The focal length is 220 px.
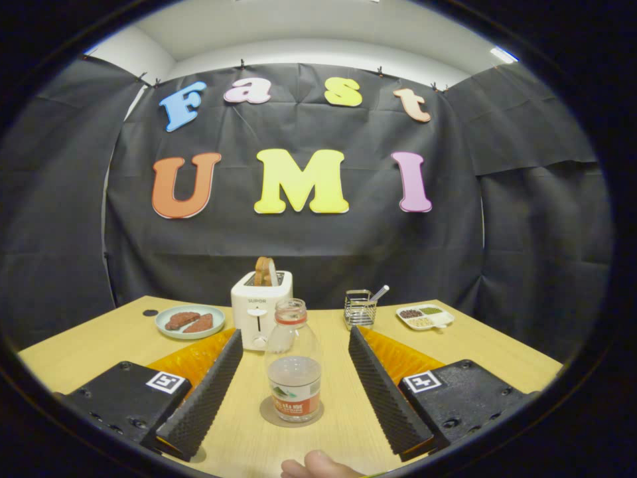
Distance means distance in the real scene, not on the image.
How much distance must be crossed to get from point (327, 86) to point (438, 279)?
1.166m

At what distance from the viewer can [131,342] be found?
310 millimetres

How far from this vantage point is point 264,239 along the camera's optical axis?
75.1 centimetres

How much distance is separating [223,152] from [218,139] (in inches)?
3.51

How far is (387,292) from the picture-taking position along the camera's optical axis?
2.646 feet

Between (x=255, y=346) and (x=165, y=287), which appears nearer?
(x=255, y=346)

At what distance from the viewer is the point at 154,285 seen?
709 millimetres

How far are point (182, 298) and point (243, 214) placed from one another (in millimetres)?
459

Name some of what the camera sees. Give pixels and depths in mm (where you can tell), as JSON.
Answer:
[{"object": "bottle", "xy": [294, 368], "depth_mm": 169}, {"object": "coaster", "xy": [266, 414]}, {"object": "toaster", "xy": [256, 313], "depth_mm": 383}, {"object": "tray", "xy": [425, 317], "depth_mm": 532}]

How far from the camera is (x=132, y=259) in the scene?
69.1 cm

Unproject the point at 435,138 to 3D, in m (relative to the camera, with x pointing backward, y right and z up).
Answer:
(-0.854, 0.593, 0.570)

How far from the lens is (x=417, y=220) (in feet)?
2.709

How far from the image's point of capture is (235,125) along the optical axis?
2.529ft

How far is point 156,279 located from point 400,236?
1011 mm

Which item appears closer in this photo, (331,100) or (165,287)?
(165,287)

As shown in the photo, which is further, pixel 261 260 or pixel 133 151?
pixel 133 151

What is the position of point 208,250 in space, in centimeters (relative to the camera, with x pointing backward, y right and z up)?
(-72.6, -40.1, -4.7)

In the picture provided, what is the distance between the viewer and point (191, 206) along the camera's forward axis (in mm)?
728
